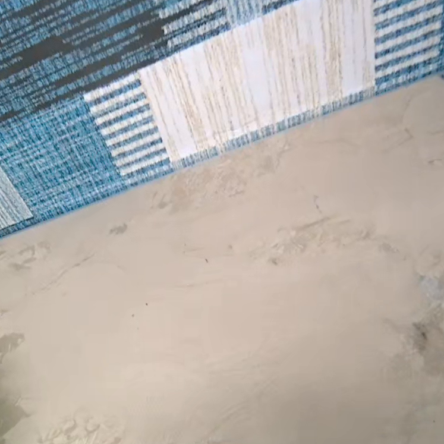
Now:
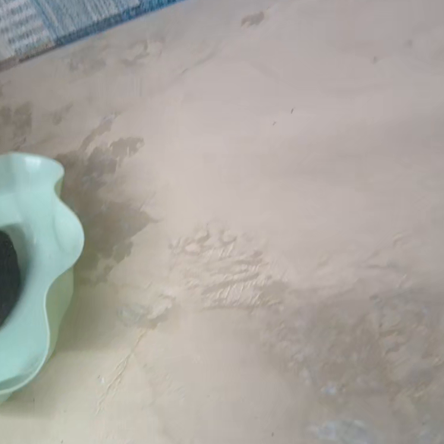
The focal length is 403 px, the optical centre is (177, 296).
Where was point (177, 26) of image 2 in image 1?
[60, 235]
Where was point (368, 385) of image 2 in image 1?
out of view
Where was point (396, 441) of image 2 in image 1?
out of view
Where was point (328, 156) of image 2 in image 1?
[174, 342]
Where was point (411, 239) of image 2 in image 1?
[240, 414]
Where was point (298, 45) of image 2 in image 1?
[151, 249]
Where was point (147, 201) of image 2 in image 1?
[22, 396]
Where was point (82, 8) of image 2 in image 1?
out of view
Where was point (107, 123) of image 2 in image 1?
out of view
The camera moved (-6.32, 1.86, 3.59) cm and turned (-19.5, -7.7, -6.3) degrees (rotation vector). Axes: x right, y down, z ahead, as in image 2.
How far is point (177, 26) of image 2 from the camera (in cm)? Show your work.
Match in image 1: (60, 235)
Lens distortion: small, but non-square pixels can throw off triangulation
Depth by eye ≈ 42.5 cm
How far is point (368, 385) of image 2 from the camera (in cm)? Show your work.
Match in image 1: out of view, so can't triangulate
Depth by eye ≈ 21.8 cm
